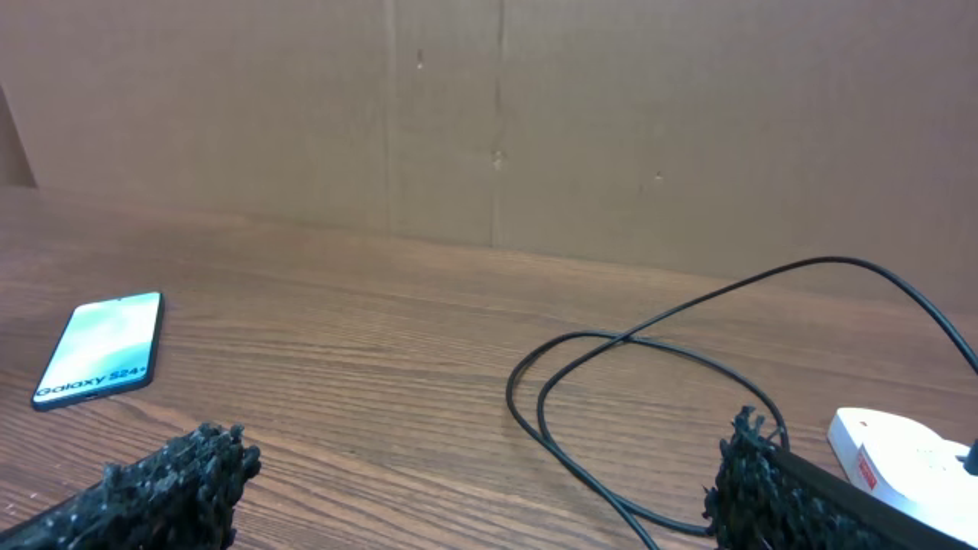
The TCP, moving up or down in the tool frame to center on the white adapter, needs to go 15.7cm down.
For alignment with the white adapter, the direction of travel is right.
Straight-line range from the fingertips to the phone: 44.6cm.
